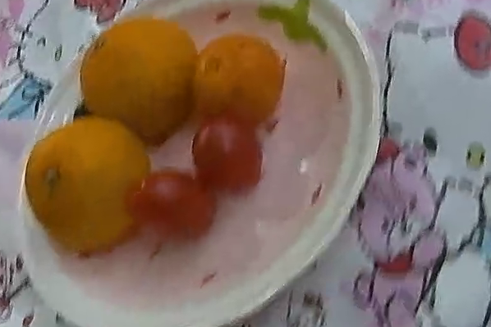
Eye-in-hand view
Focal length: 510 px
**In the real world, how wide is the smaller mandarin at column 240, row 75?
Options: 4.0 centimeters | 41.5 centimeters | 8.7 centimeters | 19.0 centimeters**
4.0 centimeters

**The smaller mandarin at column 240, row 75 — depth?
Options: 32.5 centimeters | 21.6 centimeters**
21.6 centimeters

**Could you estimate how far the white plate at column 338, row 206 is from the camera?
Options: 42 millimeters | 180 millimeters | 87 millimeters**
180 millimeters

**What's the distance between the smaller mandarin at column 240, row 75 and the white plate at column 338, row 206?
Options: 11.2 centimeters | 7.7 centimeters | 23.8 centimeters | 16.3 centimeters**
7.7 centimeters

